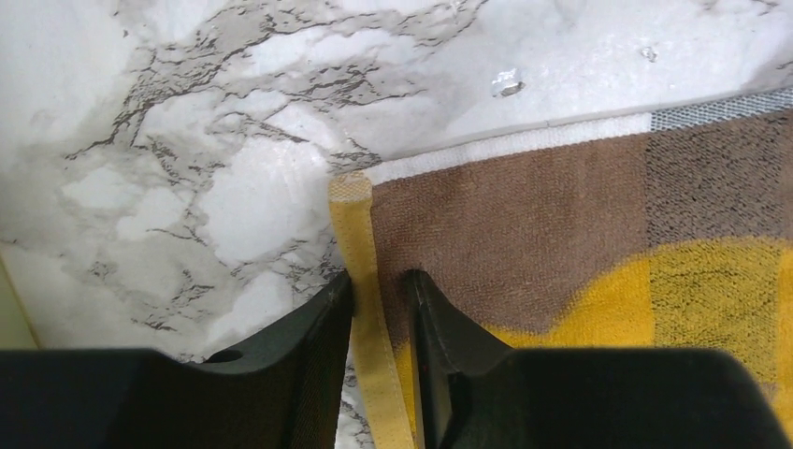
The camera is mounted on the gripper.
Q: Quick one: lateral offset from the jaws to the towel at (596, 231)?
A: 7.8 centimeters right
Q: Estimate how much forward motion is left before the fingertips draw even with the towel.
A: about 1.1 centimeters
